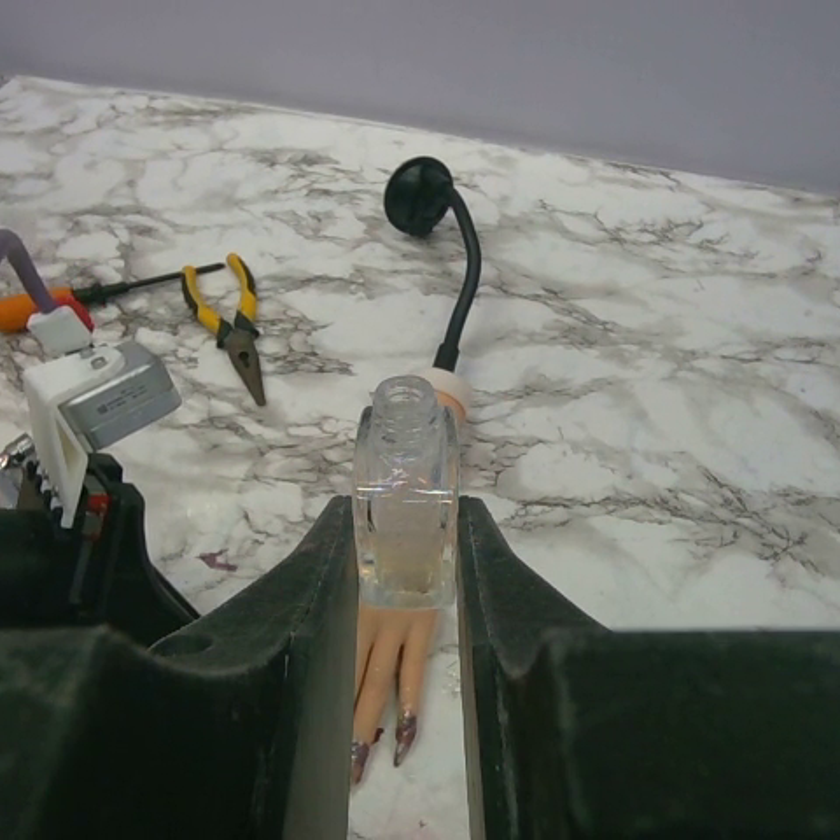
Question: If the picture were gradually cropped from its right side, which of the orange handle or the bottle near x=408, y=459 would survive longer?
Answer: the orange handle

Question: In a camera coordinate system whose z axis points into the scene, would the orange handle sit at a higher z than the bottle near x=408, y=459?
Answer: yes

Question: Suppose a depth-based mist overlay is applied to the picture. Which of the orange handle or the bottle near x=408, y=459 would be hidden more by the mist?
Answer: the orange handle

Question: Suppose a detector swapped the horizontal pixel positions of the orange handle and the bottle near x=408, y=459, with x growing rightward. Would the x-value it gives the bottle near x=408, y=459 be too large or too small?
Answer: too small

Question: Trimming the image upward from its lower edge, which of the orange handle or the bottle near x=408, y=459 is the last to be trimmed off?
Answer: the orange handle

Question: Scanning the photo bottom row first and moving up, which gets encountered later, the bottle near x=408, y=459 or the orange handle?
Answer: the orange handle

